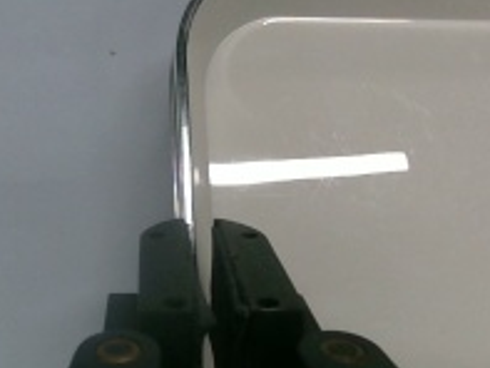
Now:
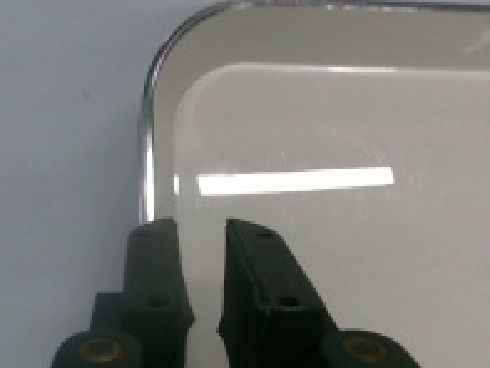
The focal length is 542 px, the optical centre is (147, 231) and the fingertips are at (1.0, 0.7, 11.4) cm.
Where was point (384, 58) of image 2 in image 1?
[428, 9]
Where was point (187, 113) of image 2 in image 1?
[220, 70]
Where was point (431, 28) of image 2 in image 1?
out of view
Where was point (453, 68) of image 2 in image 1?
out of view
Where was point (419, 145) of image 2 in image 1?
[461, 107]
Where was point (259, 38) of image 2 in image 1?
out of view
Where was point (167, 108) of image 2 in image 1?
[199, 71]
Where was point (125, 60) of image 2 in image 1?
[156, 7]
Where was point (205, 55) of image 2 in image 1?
[237, 8]
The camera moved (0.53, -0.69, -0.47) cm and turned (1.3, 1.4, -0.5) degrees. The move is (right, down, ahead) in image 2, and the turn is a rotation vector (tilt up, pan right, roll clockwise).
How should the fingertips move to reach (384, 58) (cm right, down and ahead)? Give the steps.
In image 1: (428, 9)
Lens distortion: small
Corrected for the turn = (428, 9) rotated by (-1.3, -1.4, 0.5) degrees = (411, 28)
Disparity in y = 28 − 58 = -30 px
Pixels from centre = 28 − 231 = -203 px
Depth = (focal length × move down − pixels from centre × move ahead) ÷ disparity = (542 × (-0.69) − (-203) × (-0.47)) ÷ (-30) = (-373.98 − 95.41) ÷ (-30) = -469.39 ÷ (-30) = 15.6 cm
Right of the camera = (x − centre x) × depth ÷ focal length = (384 − 147) × 15.6 ÷ 542 = 6.8 cm
Down from the camera = (y − centre y) × depth ÷ focal length = (58 − 231) × 15.6 ÷ 542 = -5.0 cm
From the fingertips = (right, down, depth) − fingertips = (6.8, -5.0, 15.6) − (1.0, 0.7, 11.4) = (5.8, -5.7, 4.2) cm
Between the fingers? no
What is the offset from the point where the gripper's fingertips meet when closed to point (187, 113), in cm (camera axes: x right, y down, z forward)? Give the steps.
In image 1: (220, 70)
Lens distortion: small
Corrected for the turn = (220, 70) rotated by (-1.3, -1.4, 0.5) degrees = (207, 84)
Disparity in y = 84 − 113 = -29 px
Pixels from centre = 84 − 231 = -147 px
Depth = (focal length × move down − pixels from centre × move ahead) ÷ disparity = (542 × (-0.69) − (-147) × (-0.47)) ÷ (-29) = (-373.98 − 69.09) ÷ (-29) = -443.07 ÷ (-29) = 15.3 cm
Right of the camera = (x − centre x) × depth ÷ focal length = (187 − 147) × 15.3 ÷ 542 = 1.1 cm
Down from the camera = (y − centre y) × depth ÷ focal length = (113 − 231) × 15.3 ÷ 542 = -3.3 cm
From the fingertips = (right, down, depth) − fingertips = (1.1, -3.3, 15.3) − (1.0, 0.7, 11.4) = (0.1, -4.0, 3.9) cm
Between the fingers? no
